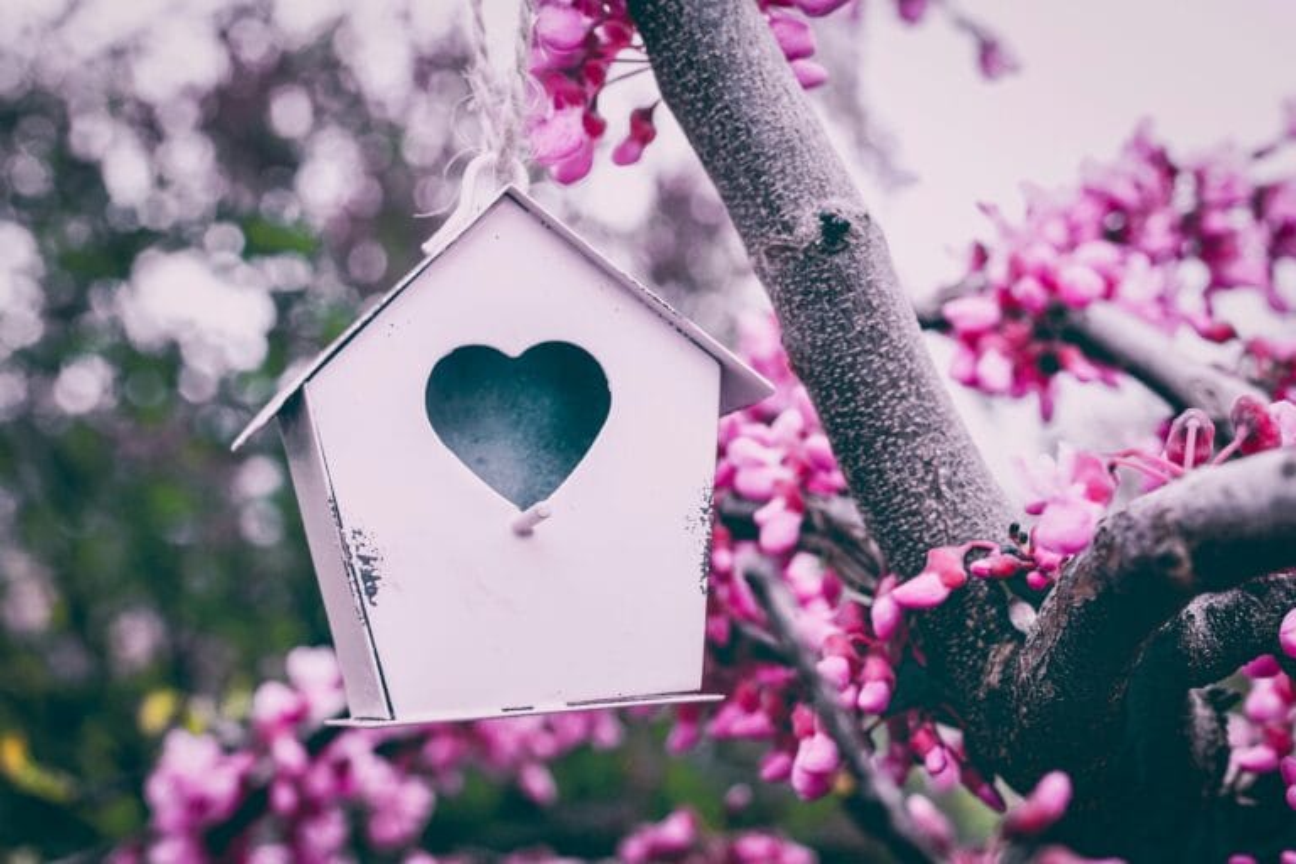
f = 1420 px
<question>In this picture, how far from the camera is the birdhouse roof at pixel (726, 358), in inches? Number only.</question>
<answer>10.9</answer>
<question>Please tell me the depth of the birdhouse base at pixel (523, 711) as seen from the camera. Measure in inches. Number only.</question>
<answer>9.9</answer>
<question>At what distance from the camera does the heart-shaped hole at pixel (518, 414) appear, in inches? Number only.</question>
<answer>11.6</answer>
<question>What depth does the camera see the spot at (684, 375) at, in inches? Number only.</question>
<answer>10.8</answer>
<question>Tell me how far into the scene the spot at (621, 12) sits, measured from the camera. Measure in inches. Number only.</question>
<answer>11.3</answer>
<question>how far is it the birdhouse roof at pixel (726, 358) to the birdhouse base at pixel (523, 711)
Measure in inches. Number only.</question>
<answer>3.1</answer>
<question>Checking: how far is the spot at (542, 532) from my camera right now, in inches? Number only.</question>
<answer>10.3</answer>
